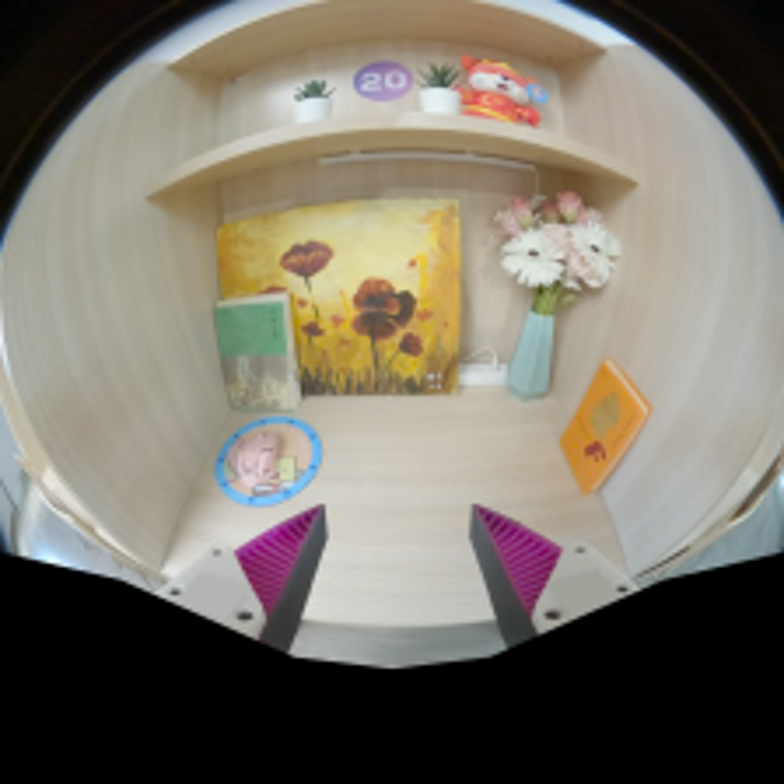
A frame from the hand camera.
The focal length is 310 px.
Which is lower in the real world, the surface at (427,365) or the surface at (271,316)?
the surface at (427,365)
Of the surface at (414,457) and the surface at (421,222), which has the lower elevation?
the surface at (414,457)
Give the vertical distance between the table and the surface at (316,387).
26mm
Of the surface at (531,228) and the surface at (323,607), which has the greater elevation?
the surface at (531,228)
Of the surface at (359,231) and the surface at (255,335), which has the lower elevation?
the surface at (255,335)
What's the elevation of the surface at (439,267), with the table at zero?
265mm
